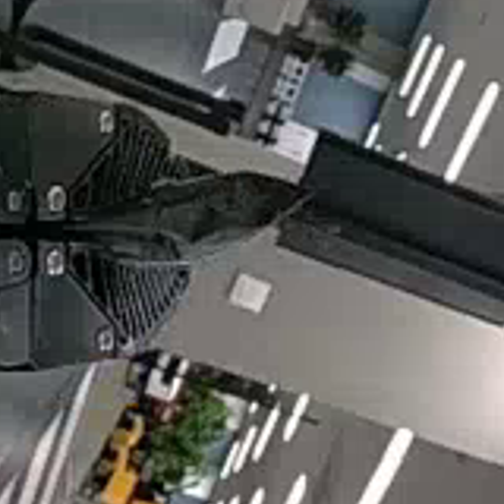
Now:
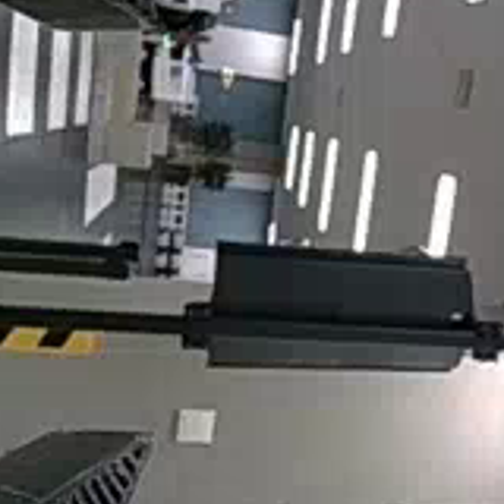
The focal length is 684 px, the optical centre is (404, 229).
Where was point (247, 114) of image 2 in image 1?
[385, 10]
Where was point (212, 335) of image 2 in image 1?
[289, 217]
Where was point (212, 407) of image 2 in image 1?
[270, 282]
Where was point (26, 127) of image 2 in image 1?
out of view
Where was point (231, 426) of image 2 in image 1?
[282, 305]
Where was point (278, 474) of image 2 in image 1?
[310, 362]
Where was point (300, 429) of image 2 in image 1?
[343, 330]
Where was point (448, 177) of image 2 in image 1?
out of view
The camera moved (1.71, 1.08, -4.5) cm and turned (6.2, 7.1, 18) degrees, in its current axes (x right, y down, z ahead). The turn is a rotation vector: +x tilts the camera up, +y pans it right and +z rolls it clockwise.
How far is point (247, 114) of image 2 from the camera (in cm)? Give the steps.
Same point in image 1: (385, 10)
Lens distortion: small
Corrected for the turn = (385, 10) rotated by (-6.2, -7.1, -18) degrees = (247, 115)
Parallax in y = 115 - 114 = 1 px, too small to triangulate
Depth ~ 1091.3 cm
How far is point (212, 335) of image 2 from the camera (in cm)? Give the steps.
Same point in image 1: (289, 217)
Lens distortion: small
Corrected for the turn = (289, 217) rotated by (-6.2, -7.1, -18) degrees = (214, 342)
Parallax in y = 342 - 335 = 7 px, too small to triangulate
Depth ~ 166.1 cm
